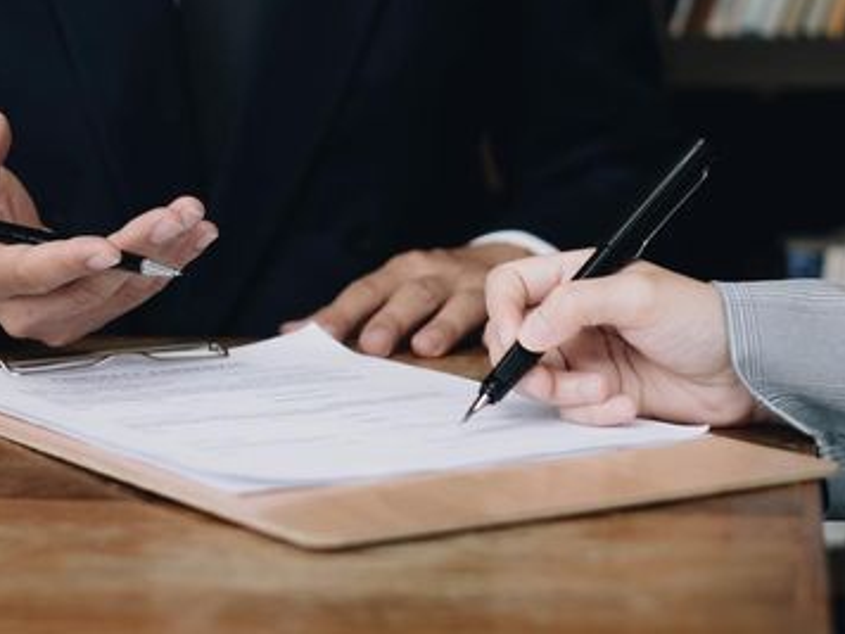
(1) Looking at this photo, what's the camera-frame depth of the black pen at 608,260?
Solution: Approx. 1.03 metres.
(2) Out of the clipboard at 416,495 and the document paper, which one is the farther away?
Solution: The document paper.
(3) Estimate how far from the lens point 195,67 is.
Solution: Approx. 1.56 metres.
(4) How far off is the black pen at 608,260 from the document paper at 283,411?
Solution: Approx. 0.16 metres.
